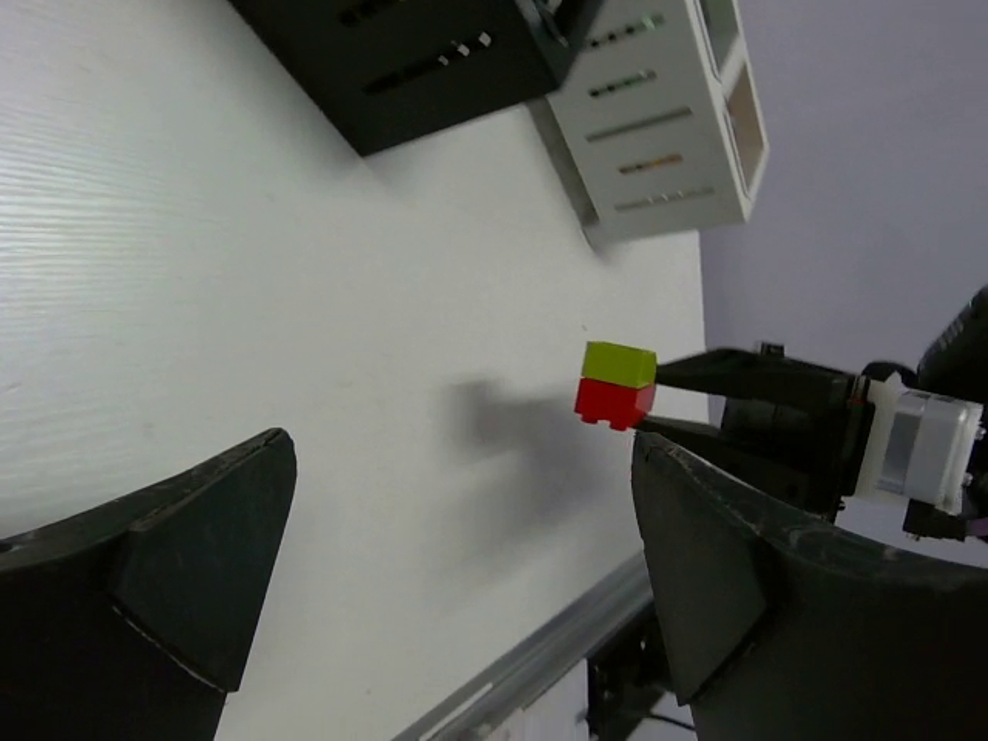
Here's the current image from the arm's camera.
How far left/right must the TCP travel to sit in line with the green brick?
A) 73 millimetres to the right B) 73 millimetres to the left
A
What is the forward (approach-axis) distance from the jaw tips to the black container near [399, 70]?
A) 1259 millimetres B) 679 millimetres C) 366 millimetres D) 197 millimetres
D
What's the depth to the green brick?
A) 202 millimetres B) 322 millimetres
B
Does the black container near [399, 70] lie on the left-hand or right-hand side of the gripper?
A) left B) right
A
